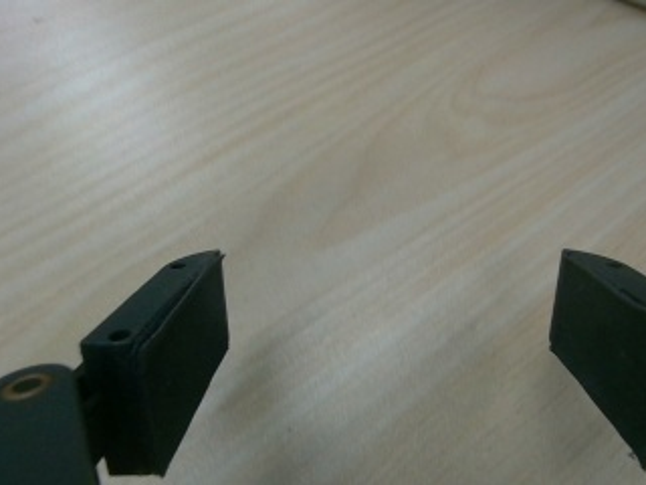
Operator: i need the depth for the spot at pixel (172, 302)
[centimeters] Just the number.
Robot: 7.6
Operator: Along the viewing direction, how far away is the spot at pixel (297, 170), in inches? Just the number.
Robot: 6.0
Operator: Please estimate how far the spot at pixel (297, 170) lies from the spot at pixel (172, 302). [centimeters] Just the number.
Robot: 8.7
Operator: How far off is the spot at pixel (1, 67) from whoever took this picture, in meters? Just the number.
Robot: 0.189
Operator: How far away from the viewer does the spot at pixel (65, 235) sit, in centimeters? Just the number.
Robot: 14.6
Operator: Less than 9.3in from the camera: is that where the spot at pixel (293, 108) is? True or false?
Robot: True.
